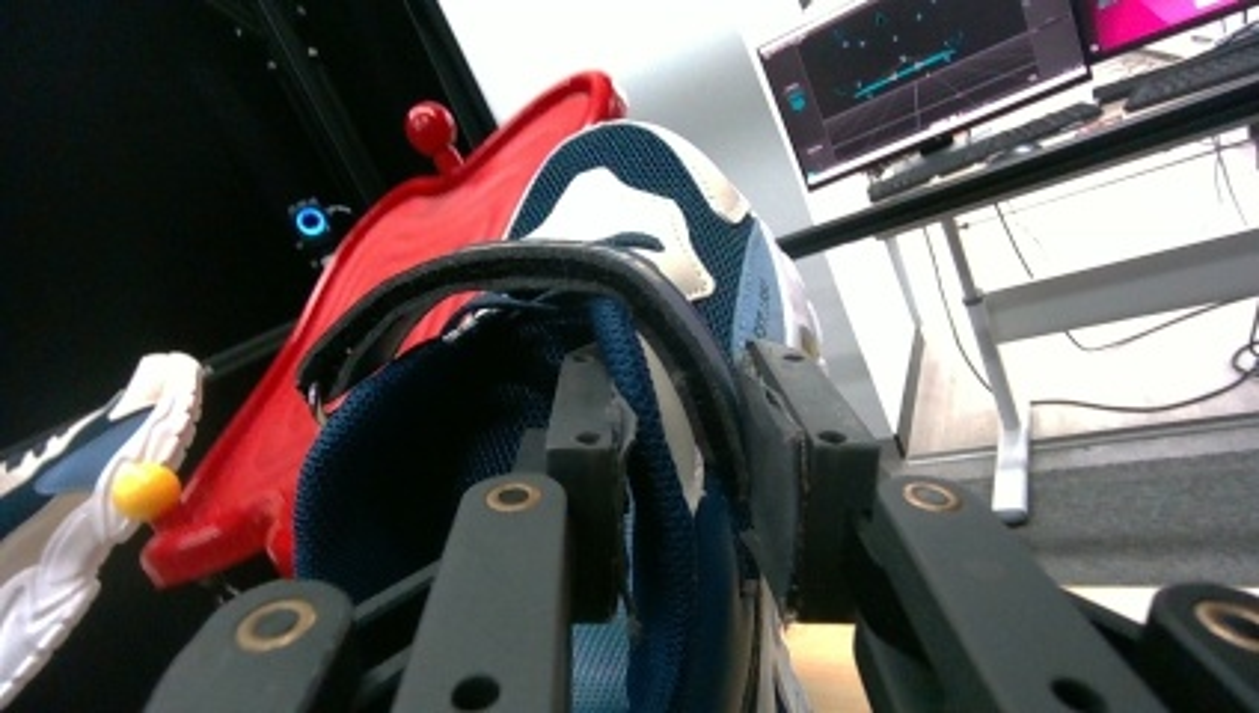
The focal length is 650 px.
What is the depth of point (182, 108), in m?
1.284
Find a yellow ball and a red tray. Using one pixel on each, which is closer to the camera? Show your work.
Yellow ball: pixel (144, 491), depth ≈ 35.1 cm
Red tray: pixel (417, 242), depth ≈ 41.6 cm
Comparison: 35.1 < 41.6
Answer: yellow ball
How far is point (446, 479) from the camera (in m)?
0.122
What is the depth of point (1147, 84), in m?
1.193
